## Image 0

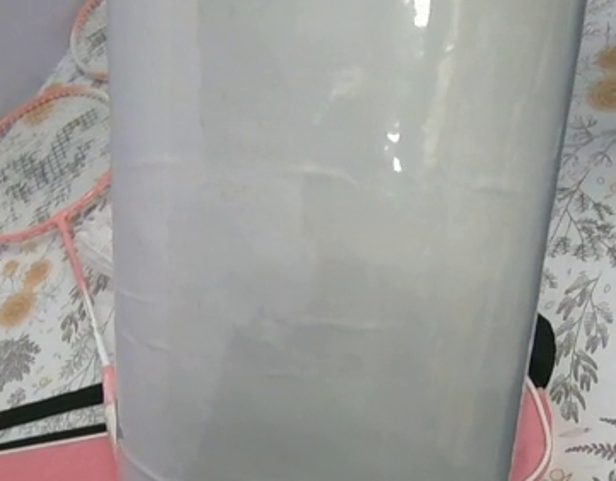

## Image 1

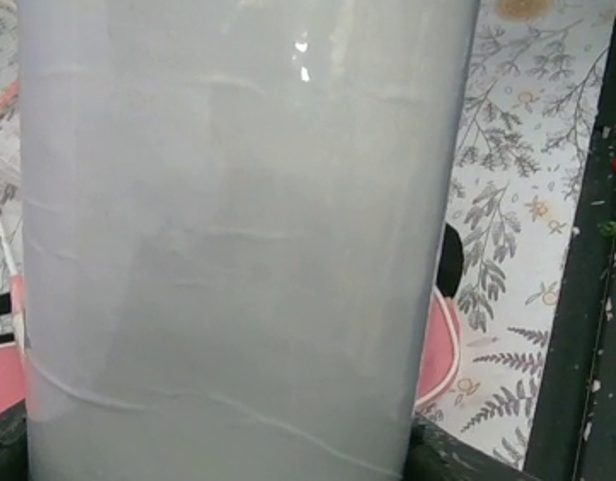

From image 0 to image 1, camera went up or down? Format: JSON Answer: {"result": "down"}
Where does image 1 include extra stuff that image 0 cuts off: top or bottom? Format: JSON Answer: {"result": "bottom"}
